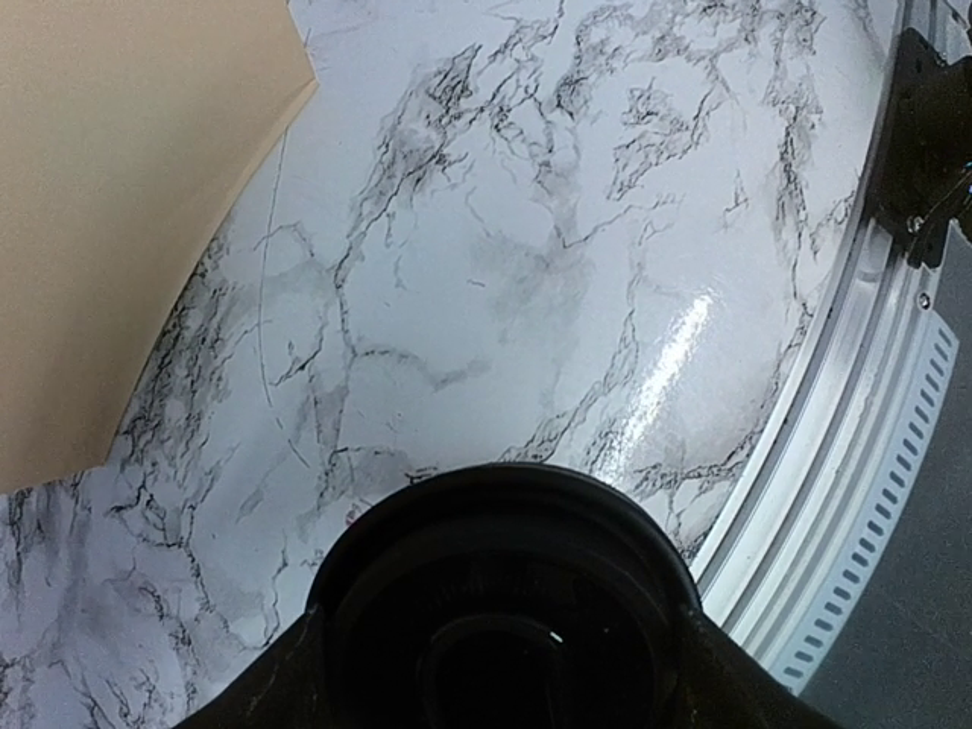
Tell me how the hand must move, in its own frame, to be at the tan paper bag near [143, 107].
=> 10.7 cm to the left, 11.2 cm up, 7.5 cm forward.
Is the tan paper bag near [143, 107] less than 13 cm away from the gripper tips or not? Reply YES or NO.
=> NO.
